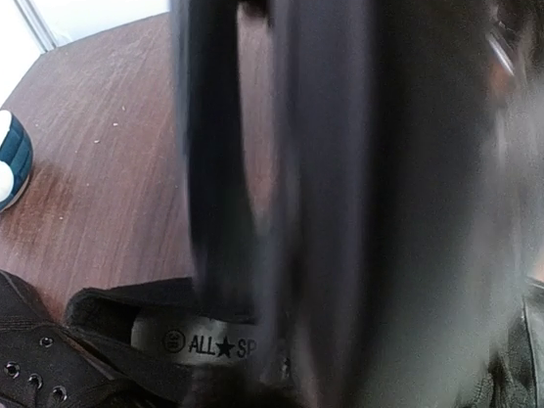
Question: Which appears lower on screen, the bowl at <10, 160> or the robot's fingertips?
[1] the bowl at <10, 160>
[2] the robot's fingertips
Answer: 2

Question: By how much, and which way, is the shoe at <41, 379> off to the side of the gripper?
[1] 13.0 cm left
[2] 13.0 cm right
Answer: 1

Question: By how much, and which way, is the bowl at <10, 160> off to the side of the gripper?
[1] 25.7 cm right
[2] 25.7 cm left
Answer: 2

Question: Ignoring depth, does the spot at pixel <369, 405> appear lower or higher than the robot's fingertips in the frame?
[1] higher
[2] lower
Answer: 2

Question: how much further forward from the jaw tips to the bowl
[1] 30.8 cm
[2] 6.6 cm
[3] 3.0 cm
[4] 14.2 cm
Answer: 4

